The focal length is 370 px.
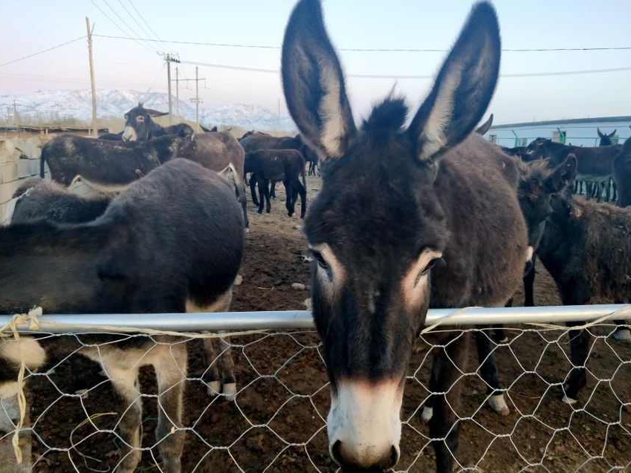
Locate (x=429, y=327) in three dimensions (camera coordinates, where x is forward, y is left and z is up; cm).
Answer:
(166, -52, -41)

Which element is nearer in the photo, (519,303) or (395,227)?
(395,227)

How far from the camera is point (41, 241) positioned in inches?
95.0

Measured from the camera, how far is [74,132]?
75.1 ft

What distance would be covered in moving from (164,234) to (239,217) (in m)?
1.41

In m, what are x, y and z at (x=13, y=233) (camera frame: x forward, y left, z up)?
(2.39, 1.97, 0.02)

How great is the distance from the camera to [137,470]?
9.90 ft

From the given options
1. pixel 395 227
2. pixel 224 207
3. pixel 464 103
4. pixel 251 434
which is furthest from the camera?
pixel 224 207

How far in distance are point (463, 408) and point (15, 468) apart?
3.90m

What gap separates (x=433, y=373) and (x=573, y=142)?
38.1 metres

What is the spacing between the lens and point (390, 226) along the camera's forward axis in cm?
143

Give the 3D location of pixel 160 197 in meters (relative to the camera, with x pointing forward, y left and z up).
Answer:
(3.42, 1.45, 0.36)

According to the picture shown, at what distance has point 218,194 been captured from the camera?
4.13 m

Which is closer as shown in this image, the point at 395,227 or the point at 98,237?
the point at 395,227

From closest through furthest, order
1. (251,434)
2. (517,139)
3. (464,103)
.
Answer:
(464,103), (251,434), (517,139)

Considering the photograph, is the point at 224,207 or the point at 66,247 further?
the point at 224,207

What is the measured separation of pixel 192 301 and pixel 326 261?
6.79ft

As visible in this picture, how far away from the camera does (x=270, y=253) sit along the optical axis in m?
8.28

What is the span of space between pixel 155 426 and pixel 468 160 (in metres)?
3.76

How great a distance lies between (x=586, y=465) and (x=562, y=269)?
202 cm

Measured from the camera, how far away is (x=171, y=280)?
9.15ft

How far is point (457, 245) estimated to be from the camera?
7.39 ft

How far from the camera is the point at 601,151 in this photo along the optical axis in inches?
597
